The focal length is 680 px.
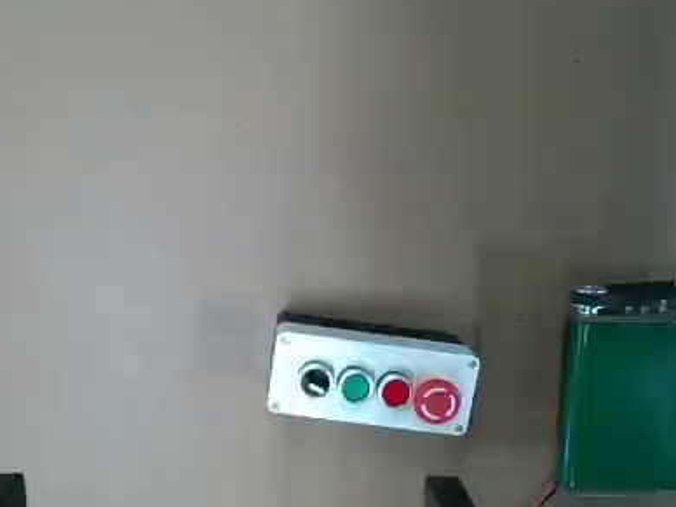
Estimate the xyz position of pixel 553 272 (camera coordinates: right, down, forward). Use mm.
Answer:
(194, 18, 638)

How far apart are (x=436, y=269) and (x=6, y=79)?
1.361ft

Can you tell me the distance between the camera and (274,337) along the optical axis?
56.6 centimetres

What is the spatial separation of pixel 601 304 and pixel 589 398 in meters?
0.08

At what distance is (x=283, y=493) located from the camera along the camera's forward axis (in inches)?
25.50

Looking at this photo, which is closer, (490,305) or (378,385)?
(378,385)

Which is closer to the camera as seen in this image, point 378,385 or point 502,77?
point 378,385

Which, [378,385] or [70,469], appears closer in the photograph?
[378,385]

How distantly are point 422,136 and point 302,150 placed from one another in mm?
106

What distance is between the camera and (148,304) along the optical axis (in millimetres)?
604

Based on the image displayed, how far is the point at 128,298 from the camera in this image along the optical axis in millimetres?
602

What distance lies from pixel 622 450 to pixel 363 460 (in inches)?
8.92

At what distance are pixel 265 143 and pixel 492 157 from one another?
20.0 centimetres

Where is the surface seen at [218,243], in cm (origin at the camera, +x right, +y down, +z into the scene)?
(-10.8, -0.9, 60.2)

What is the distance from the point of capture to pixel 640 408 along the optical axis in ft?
1.96

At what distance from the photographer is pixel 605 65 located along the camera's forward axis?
0.61 metres

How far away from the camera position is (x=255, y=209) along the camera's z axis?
1.970ft

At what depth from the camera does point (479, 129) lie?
0.61 meters

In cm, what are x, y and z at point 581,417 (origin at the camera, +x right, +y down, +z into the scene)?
(20.5, 14.0, 59.5)

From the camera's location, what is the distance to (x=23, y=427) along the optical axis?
2.004ft

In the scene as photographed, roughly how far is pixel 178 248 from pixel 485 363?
0.30 m
